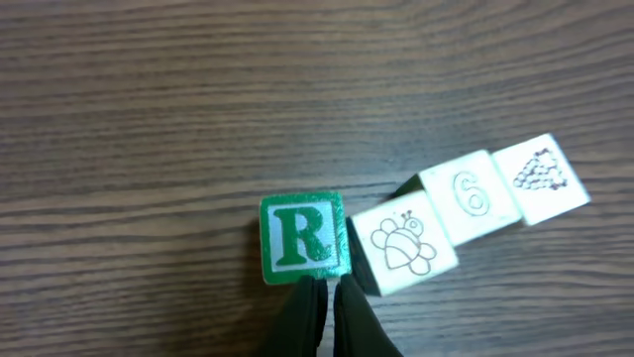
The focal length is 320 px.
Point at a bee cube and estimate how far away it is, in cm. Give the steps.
Position in the image: (405, 247)
Edge pixels: (380, 205), (414, 284)
Apparent span = sqrt((414 - 380)**2 + (284 - 205)**2) = 86 px
Physical span ~ 2.9 cm
Distance from the camera = focal length * physical span / apparent span = 320 * 2.9 / 86 = 10.8 cm
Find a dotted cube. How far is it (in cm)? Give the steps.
Position in the image: (540, 178)
Edge pixels: (524, 142), (559, 214)
Apparent span = sqrt((559 - 524)**2 + (214 - 142)**2) = 80 px
Physical span ~ 3.0 cm
Distance from the camera = focal length * physical span / apparent span = 320 * 3.0 / 80 = 12.0 cm
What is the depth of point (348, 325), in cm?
6.5
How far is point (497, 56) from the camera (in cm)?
17.7
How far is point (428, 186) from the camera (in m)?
0.119
